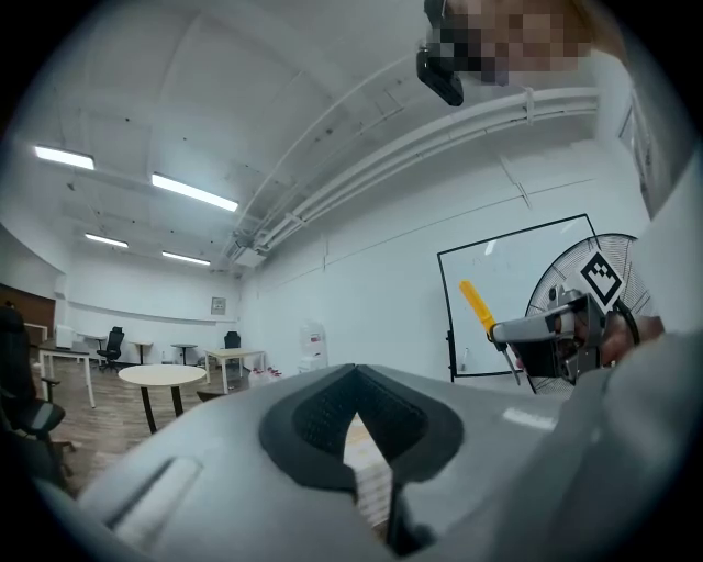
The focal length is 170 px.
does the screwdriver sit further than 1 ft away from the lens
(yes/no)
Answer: No
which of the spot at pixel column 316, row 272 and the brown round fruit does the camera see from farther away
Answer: Brown round fruit not found
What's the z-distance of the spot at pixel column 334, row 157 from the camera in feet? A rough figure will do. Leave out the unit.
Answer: 6
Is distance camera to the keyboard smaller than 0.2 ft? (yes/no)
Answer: Not in the image
